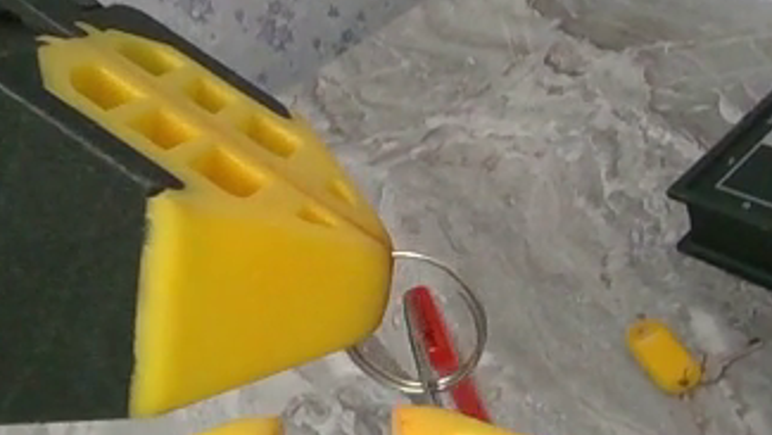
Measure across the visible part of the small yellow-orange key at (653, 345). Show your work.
Real size ≈ 4.3 cm
Edge pixels: (634, 323), (689, 388)
Apparent size = √((689 - 634)² + (388 - 323)²) = 85 px
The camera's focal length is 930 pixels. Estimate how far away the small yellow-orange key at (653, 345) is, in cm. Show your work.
Depth = focal length · real size / apparent size = 930 · 4.3 / 85 = 47.0 cm
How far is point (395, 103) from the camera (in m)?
0.732
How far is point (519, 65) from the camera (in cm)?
71.7
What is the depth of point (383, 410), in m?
0.489
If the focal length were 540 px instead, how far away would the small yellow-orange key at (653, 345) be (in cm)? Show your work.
Depth = focal length · real size / apparent size = 540 · 4.3 / 85 = 27.3 cm
